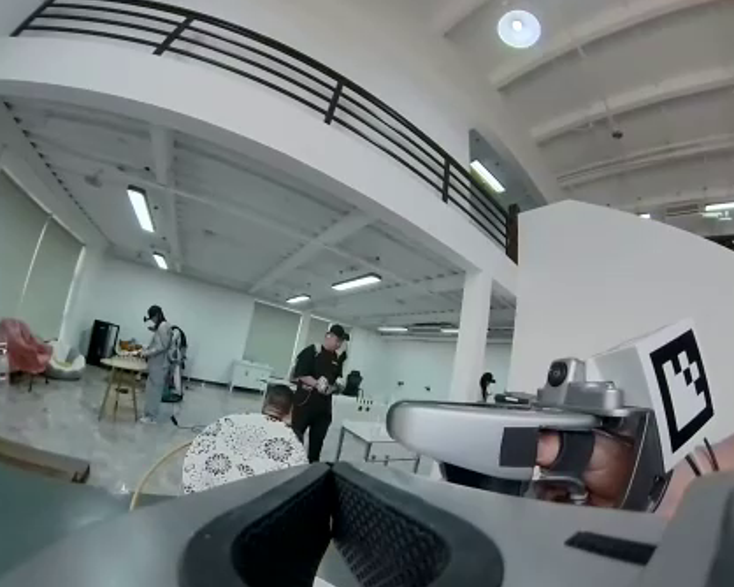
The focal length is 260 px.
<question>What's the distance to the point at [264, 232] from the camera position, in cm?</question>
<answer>340.2 cm</answer>
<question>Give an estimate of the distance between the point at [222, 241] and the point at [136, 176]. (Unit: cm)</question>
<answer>171.1 cm</answer>
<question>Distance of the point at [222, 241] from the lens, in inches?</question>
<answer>148.3 in</answer>
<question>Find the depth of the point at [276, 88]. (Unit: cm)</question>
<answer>187.8 cm</answer>
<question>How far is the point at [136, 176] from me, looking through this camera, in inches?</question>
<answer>84.0 in</answer>
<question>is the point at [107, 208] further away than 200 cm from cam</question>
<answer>Yes</answer>
